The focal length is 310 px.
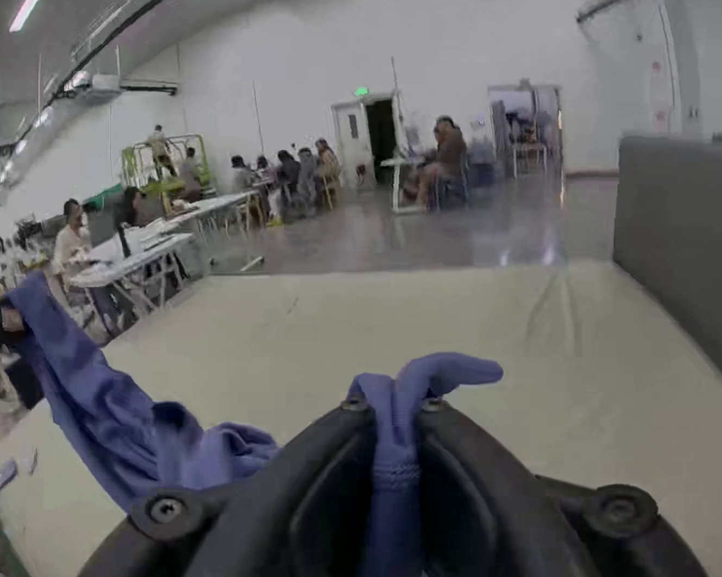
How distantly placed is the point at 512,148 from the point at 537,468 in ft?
22.472

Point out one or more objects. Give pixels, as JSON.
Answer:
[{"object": "shirt", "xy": [401, 445]}]

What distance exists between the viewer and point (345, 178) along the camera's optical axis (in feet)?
22.250

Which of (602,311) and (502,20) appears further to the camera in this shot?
(502,20)

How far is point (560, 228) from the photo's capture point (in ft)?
9.400

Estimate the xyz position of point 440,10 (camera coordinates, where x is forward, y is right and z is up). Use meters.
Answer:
(4.507, 1.545, 5.825)

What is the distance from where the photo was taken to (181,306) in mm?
1240

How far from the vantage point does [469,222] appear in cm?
350.4

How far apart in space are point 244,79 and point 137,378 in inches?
306.03

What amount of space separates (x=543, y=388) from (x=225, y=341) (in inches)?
35.85

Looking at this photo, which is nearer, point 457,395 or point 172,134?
point 457,395

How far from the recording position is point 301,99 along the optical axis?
6.067 metres

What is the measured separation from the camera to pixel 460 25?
4.587 m

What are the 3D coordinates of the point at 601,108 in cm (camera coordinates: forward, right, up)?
(456.1, 530.5, 387.8)

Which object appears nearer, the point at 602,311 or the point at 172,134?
the point at 602,311

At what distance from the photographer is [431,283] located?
1101 millimetres

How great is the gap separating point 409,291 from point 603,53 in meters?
7.776

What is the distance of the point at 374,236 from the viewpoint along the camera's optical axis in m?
3.450
